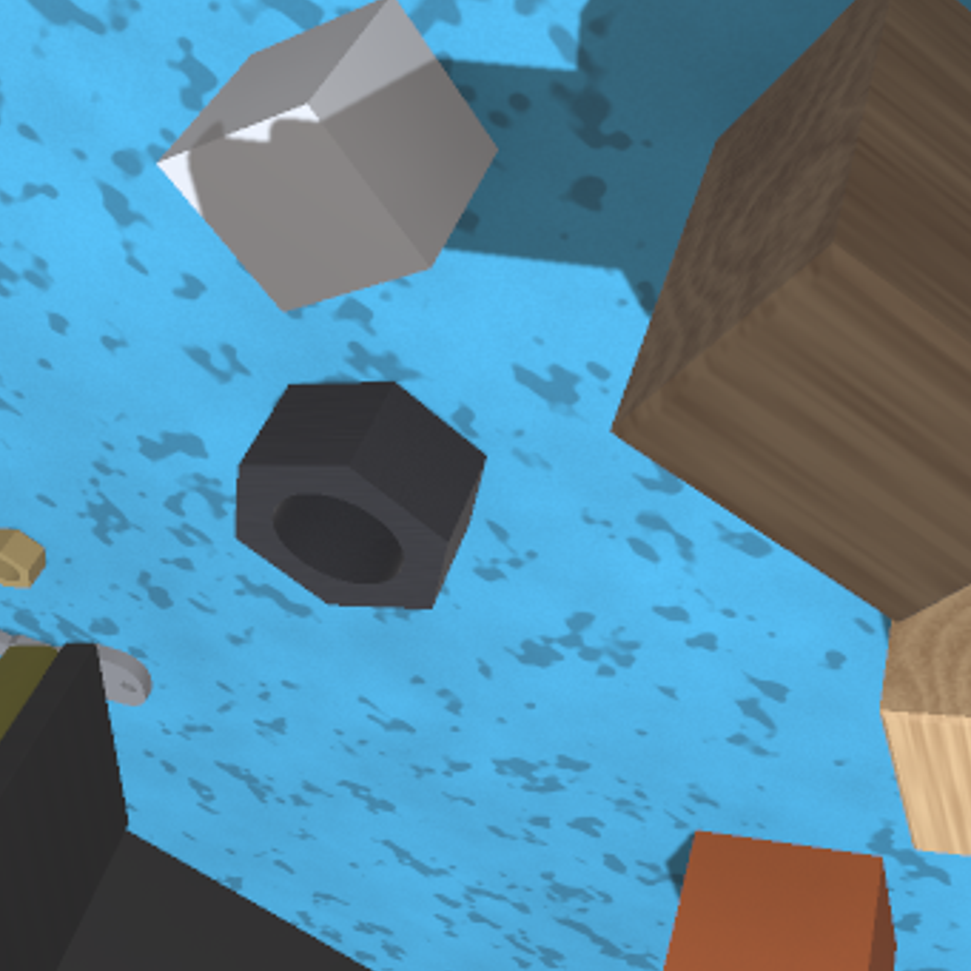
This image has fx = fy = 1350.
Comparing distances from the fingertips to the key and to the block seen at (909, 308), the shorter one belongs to the block.
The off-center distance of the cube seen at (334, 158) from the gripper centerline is 5.2 cm to the left.
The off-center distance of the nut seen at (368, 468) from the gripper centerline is 6.0 cm to the left.
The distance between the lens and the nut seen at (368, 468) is 22.7 cm.
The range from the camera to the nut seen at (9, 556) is 30.2 cm.
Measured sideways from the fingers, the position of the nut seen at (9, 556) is 15.7 cm to the left.
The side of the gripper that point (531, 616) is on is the left.
